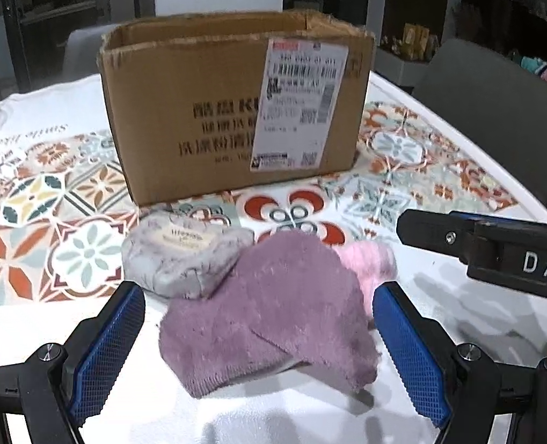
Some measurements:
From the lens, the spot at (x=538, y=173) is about 369 mm away.
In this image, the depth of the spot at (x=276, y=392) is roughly 184 mm.
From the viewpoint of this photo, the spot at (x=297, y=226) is 292 mm away.
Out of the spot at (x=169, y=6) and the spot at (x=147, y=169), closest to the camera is the spot at (x=147, y=169).
